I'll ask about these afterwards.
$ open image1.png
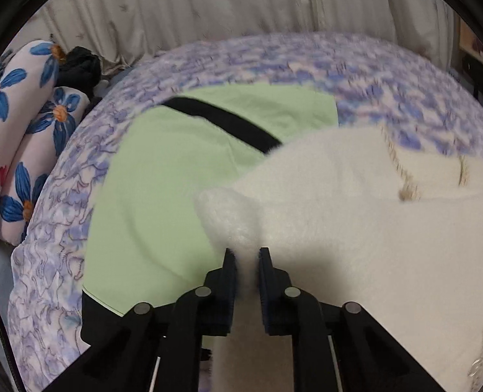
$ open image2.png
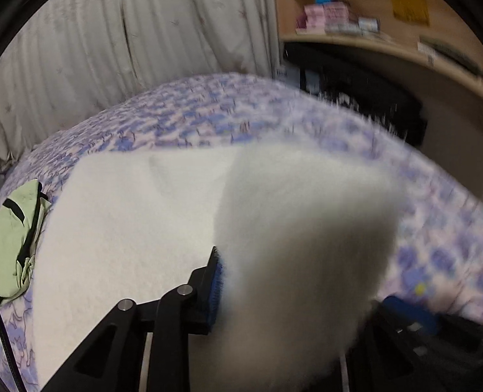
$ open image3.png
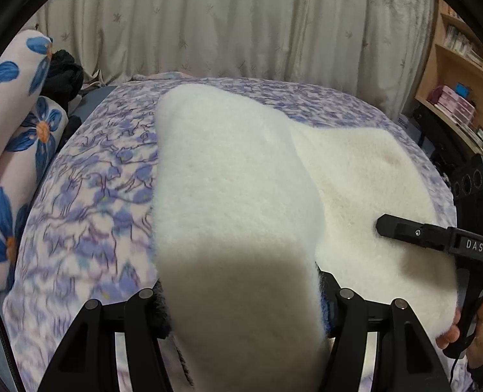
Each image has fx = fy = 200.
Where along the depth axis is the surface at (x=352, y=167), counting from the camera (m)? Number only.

0.183

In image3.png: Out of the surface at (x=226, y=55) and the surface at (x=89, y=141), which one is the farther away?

surface at (x=226, y=55)

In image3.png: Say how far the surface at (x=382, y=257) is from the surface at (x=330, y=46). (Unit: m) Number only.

1.209

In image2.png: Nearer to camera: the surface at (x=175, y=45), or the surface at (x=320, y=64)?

surface at (x=320, y=64)

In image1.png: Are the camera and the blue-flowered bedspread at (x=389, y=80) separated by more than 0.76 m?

No.

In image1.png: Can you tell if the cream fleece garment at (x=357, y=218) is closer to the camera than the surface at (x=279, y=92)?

Yes.

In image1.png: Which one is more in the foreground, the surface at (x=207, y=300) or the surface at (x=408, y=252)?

surface at (x=207, y=300)

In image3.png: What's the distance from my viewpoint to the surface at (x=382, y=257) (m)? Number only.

0.132

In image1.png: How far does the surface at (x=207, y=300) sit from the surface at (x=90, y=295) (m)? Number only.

0.145

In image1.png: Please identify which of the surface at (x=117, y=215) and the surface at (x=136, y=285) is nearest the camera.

surface at (x=136, y=285)

